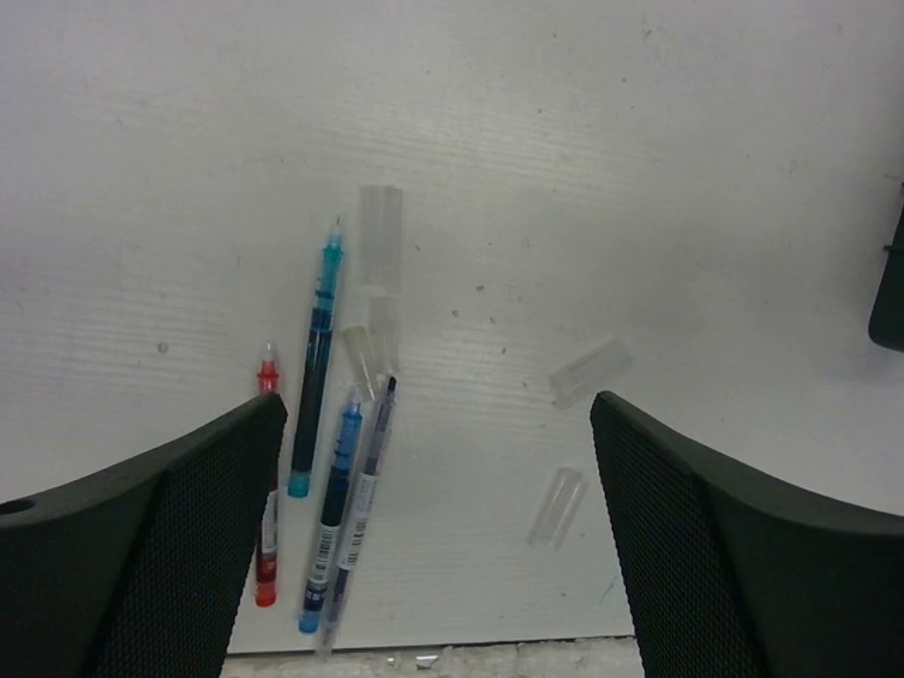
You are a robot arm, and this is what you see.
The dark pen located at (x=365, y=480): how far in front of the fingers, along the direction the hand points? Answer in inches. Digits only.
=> 1.6
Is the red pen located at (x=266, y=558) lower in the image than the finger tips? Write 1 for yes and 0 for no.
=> 1
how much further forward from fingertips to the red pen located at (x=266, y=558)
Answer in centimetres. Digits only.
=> 1.2
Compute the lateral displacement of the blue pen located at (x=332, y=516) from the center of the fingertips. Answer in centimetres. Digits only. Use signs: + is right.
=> -5.0
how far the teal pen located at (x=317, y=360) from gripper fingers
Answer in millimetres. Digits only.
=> 102
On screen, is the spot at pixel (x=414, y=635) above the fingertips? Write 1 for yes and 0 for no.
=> 0
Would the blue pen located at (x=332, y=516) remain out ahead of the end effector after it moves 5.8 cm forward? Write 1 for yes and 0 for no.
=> 0
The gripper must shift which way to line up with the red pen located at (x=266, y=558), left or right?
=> left
